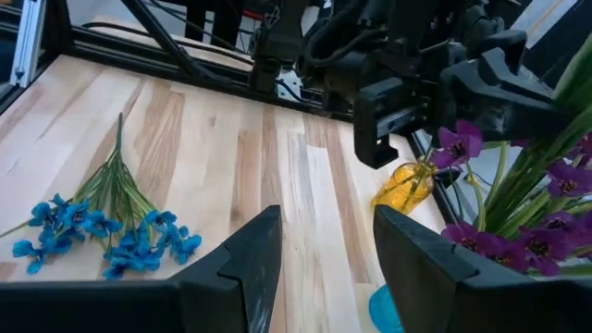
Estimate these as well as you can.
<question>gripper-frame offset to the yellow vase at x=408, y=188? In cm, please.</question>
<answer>The gripper should go 15.9 centimeters right, 14.0 centimeters down and 33.4 centimeters forward.</answer>
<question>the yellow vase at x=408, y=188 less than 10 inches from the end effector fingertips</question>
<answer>nope</answer>
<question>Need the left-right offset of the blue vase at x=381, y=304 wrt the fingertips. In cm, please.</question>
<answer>It comes to 9.2 centimeters right.</answer>
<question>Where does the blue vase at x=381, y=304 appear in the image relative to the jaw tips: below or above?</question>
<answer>In the image, the blue vase at x=381, y=304 is below the jaw tips.</answer>
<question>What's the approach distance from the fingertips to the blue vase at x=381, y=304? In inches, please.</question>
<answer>Still 7.7 inches.</answer>
